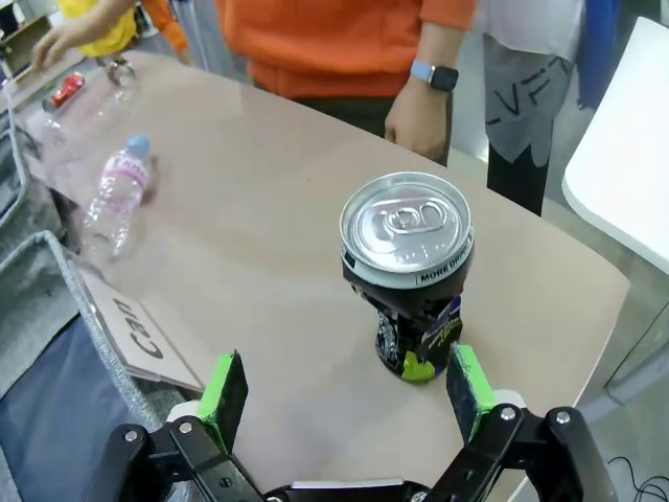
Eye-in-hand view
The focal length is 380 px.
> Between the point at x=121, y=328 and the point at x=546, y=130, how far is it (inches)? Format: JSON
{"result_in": 38.3}
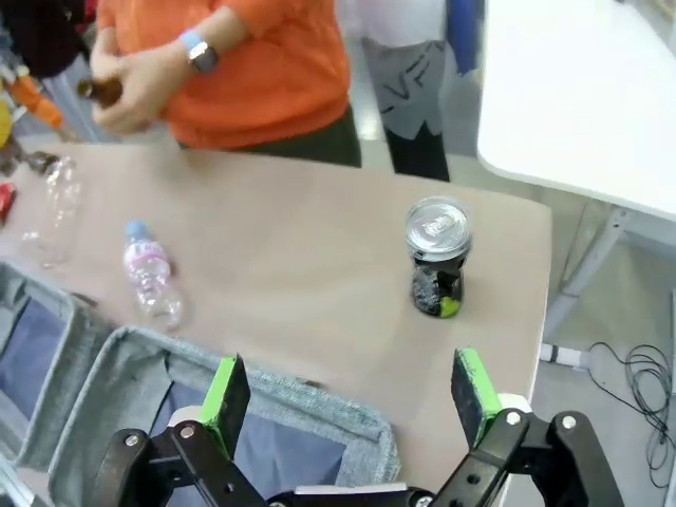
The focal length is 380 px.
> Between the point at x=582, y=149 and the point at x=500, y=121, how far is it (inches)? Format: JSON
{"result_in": 5.6}
